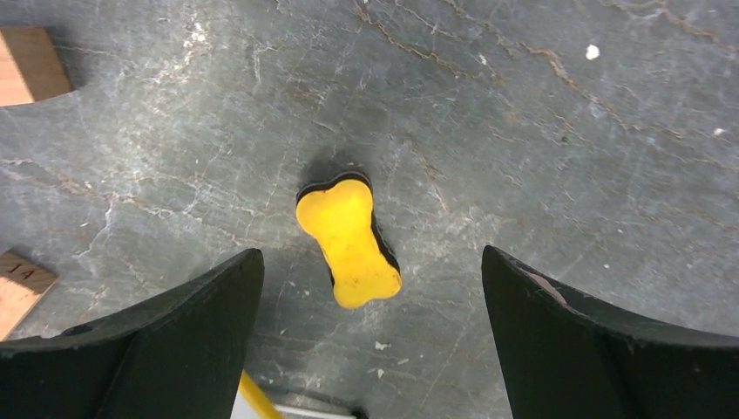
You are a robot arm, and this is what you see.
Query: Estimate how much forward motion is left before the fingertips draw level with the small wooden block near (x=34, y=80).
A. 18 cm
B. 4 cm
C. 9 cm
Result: B. 4 cm
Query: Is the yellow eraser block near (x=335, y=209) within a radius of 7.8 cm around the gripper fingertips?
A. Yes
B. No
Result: A. Yes
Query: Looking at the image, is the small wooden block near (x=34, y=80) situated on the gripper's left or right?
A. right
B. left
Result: B. left
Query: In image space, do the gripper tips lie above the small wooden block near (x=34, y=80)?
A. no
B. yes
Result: A. no
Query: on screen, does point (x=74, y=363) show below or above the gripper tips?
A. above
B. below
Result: B. below
